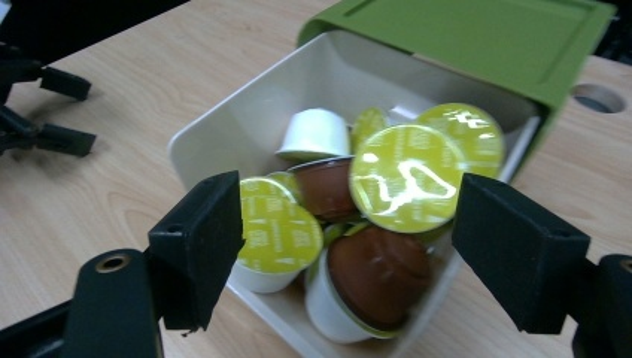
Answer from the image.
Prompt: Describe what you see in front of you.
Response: An open, light-coloured bin with a green part at its far end sits on a wood-look table. Inside is a pile of white and brown capsules, several with shiny yellow-green lids. Black gripper fingers show at the left and right of the view, and another dark device is at the upper left.

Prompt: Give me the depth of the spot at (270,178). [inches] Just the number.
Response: 8.2

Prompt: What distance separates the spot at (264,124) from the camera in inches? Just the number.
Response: 8.0

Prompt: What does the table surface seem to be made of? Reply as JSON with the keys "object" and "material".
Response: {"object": "table surface", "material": "wood or wood-look laminate"}

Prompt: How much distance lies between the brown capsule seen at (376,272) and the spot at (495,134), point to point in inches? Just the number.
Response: 3.5

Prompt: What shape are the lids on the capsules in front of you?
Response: The lids are round.

